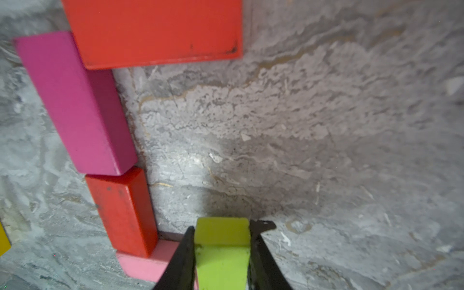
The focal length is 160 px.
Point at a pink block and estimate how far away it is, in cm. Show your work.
Position in the image: (78, 93)
Opposite edges: (50, 116), (114, 83)
Size in pixels = sqrt((114 - 50)**2 + (116 - 83)**2) = 72 px
Real size ~ 3.3 cm
Depth = focal length * real size / size in pixels = 160 * 3.3 / 72 = 7.3 cm
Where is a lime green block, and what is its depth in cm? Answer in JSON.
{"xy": [223, 238], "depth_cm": 8.0}
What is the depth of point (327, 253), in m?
0.102
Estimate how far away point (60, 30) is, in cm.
7.3
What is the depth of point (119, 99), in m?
0.082
